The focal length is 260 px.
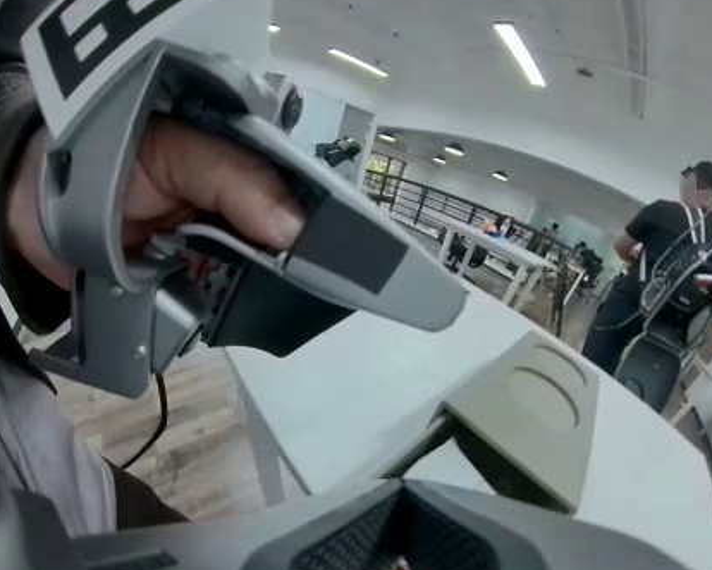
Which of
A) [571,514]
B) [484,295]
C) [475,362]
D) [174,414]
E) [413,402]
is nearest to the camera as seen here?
[571,514]

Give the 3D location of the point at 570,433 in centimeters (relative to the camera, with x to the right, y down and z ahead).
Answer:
(16.3, 10.6, 13.4)

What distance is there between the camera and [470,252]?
99.35 inches

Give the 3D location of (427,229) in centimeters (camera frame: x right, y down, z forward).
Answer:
(142.9, -117.1, 531.9)

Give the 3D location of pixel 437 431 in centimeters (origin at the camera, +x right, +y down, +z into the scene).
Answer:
(5.3, 9.7, 14.9)

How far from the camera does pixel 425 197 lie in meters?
5.458

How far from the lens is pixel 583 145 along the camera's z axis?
293.0cm

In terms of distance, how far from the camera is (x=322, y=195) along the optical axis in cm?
10.0

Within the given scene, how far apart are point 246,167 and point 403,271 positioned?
0.073 m

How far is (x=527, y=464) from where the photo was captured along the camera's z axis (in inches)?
4.29

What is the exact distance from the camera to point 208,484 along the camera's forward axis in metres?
0.694

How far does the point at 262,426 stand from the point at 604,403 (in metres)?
0.509

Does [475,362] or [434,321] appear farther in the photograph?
[475,362]

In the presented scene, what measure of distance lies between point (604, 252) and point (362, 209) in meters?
5.978

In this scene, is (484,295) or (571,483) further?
(484,295)

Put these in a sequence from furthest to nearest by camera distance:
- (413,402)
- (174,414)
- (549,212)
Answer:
(549,212)
(174,414)
(413,402)

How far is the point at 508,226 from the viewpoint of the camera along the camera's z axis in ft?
7.282

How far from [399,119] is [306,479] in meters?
6.572

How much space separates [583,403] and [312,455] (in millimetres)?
252

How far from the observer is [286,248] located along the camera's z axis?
101mm

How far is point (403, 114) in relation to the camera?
17.573ft

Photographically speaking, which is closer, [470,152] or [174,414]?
[174,414]

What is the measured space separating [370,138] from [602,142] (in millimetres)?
4643
